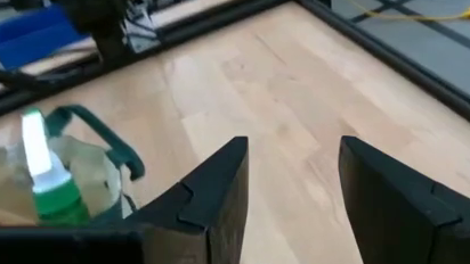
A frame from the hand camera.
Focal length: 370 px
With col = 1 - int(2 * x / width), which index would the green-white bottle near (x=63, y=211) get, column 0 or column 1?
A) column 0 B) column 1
B

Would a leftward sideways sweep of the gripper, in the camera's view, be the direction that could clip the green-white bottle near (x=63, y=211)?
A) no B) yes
B

